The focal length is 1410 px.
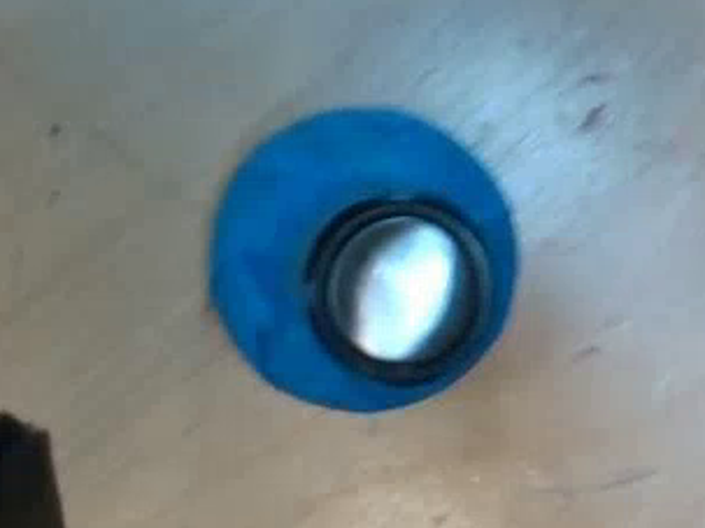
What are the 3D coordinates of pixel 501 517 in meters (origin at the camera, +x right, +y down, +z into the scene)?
(0.026, 0.044, 0.245)

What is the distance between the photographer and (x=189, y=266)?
0.239 m

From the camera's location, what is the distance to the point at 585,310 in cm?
24.5

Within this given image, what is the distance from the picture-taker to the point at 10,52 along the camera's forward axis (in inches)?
9.27

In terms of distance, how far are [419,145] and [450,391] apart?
0.045 metres

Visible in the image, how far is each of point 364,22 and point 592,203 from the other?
51 mm

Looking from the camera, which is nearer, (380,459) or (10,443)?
(10,443)

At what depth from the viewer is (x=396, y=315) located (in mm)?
171

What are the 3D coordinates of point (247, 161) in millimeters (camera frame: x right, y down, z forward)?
(-17, -16, 229)

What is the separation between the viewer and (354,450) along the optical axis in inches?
9.56

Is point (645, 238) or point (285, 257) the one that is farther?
point (645, 238)

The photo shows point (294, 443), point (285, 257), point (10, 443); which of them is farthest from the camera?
point (294, 443)

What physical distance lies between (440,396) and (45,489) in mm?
132

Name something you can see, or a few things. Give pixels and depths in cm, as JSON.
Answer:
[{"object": "blue tamper", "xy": [361, 264], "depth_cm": 17.1}]

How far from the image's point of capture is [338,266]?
0.561 feet

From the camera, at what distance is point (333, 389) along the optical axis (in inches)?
9.03

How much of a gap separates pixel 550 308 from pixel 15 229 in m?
0.090

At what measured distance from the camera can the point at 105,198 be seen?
238 millimetres
